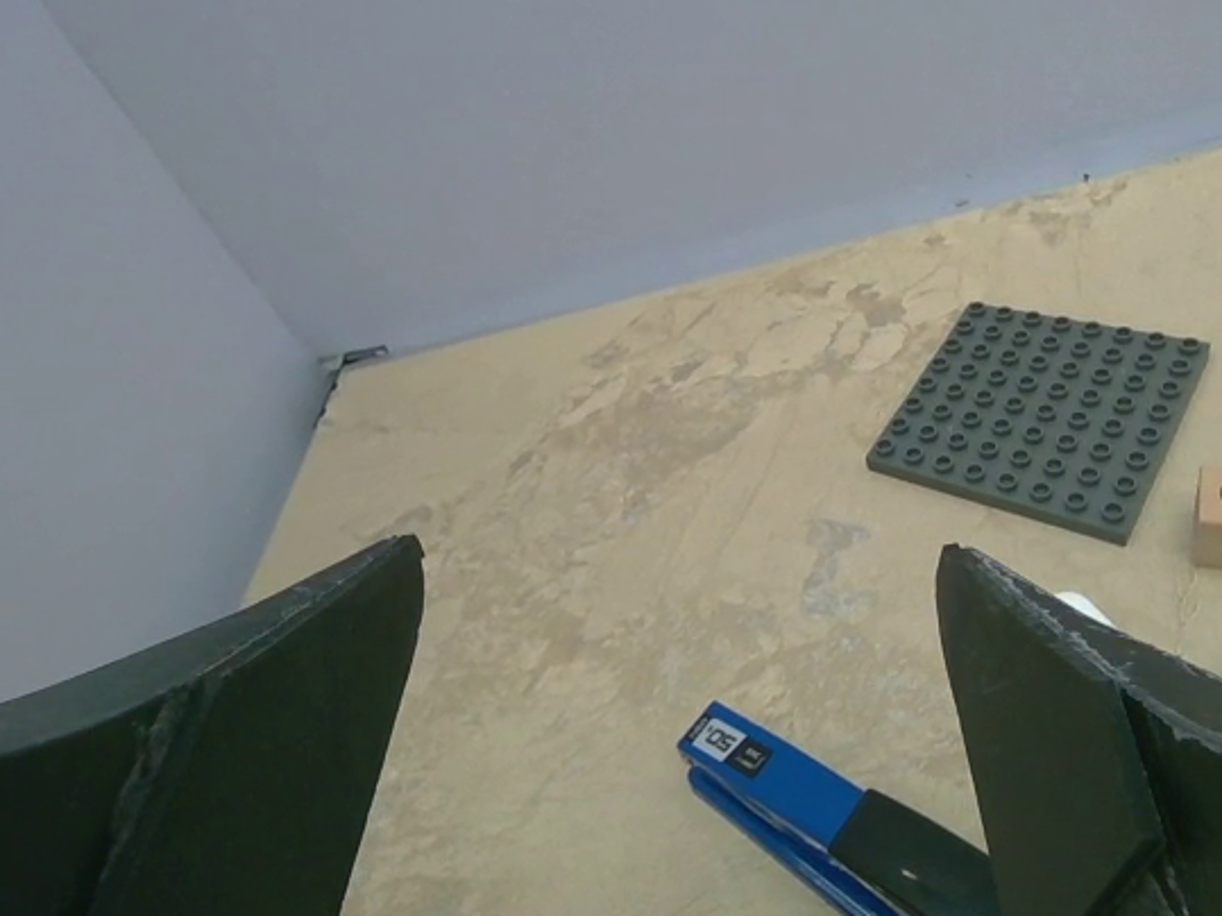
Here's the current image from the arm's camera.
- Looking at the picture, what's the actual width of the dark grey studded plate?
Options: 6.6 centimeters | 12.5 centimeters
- 12.5 centimeters
